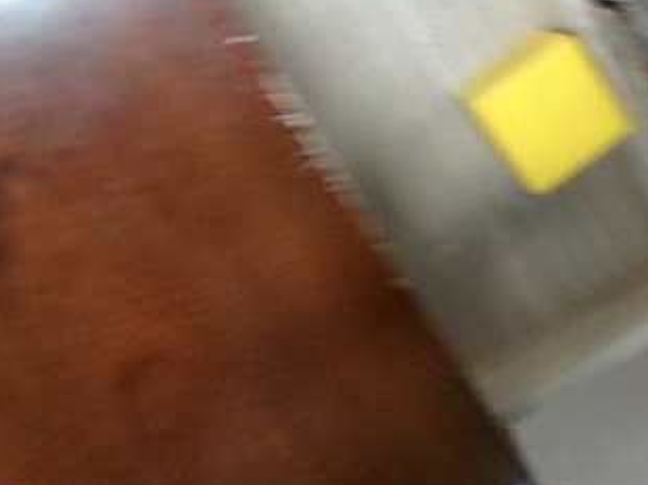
Q1. The block width?
A1. Approx. 53mm.

Q2. Distance of the block from the lens?
A2. Approx. 333mm.

Q3. Give me the range from the camera to the box.
A3. Approx. 295mm.

Q4. Any idea how far the block at (550, 113) is from the box at (36, 235)?
A4. Approx. 207mm.

